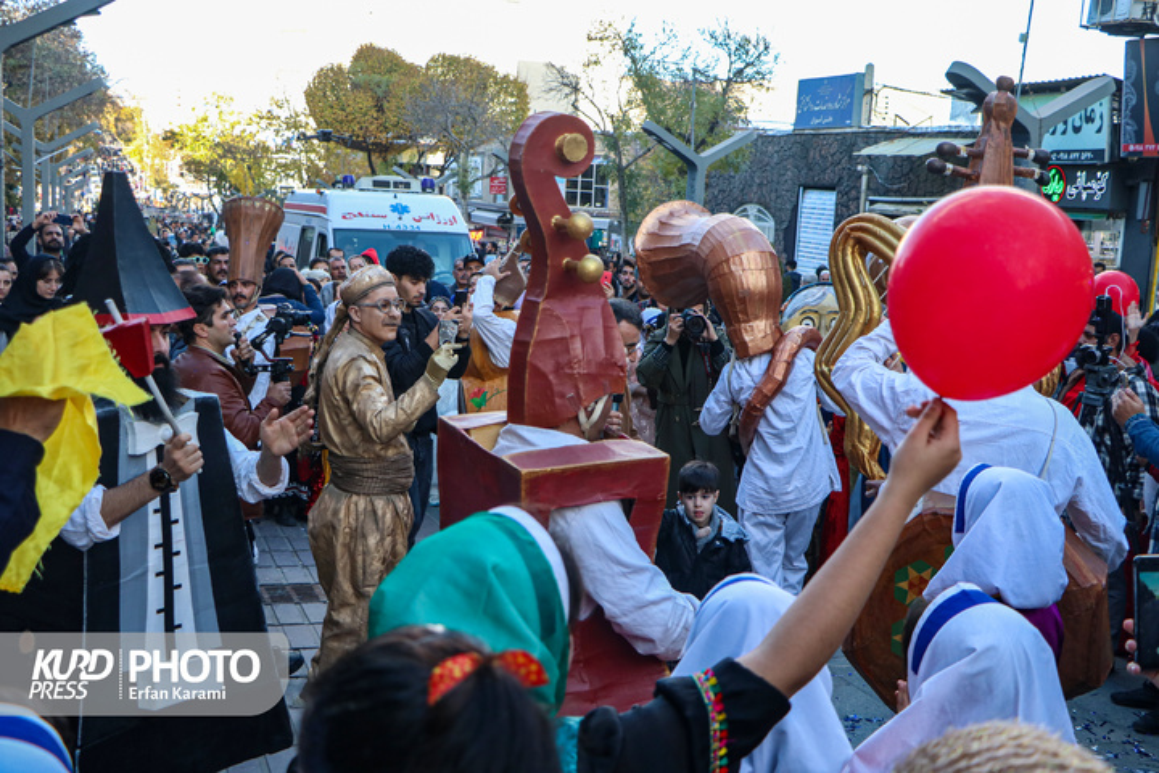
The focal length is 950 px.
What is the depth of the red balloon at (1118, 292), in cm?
620.7
